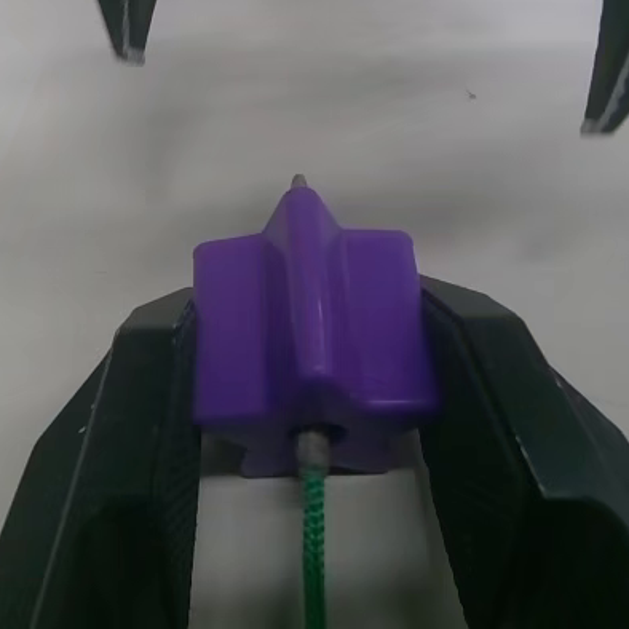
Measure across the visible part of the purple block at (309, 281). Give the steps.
True size ≈ 3.1 cm
Opposite edges: (306, 188), (316, 424)
Size in pixels = √((316 - 306)² + (424 - 188)²) = 236 px
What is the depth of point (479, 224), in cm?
12.3
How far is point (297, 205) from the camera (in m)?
0.09
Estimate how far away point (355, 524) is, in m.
0.09
